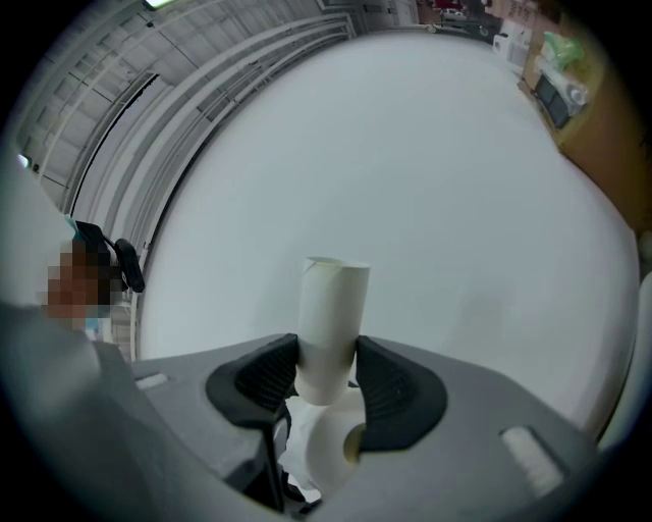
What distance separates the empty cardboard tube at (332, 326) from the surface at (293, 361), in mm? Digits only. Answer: 43
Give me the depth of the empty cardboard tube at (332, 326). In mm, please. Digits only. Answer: 94
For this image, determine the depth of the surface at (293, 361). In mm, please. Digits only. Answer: 100
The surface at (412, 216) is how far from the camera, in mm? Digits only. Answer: 244
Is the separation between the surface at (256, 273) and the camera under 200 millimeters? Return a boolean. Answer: false
